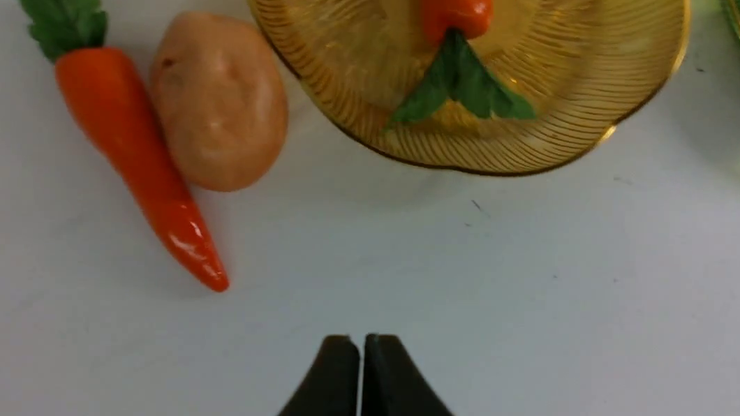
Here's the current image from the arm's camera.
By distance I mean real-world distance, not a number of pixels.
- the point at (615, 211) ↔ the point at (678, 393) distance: 4 inches
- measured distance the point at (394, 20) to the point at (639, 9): 6 inches
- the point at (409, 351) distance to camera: 14 inches
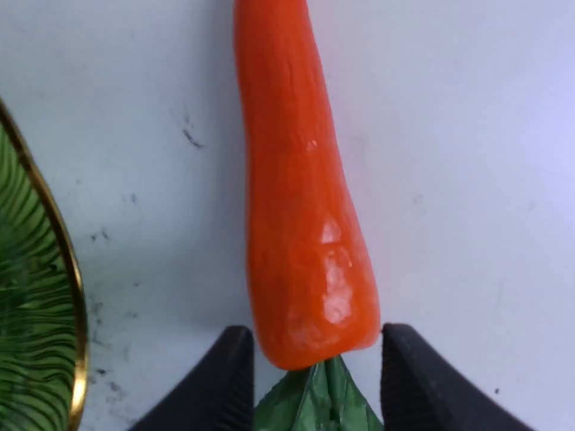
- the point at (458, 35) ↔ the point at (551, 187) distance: 2 inches
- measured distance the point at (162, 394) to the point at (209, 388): 5 inches
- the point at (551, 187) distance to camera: 7 inches
